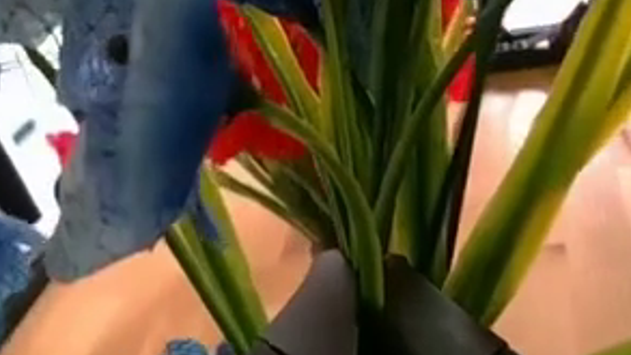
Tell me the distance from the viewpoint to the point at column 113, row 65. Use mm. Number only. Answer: 97
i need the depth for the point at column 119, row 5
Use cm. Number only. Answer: 9.8
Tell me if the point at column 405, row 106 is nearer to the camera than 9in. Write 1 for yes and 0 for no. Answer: 1
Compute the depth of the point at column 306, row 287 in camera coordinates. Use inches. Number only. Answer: 3.7
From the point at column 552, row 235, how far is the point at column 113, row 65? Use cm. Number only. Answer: 53.3
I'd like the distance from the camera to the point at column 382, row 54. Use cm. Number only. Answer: 10.5
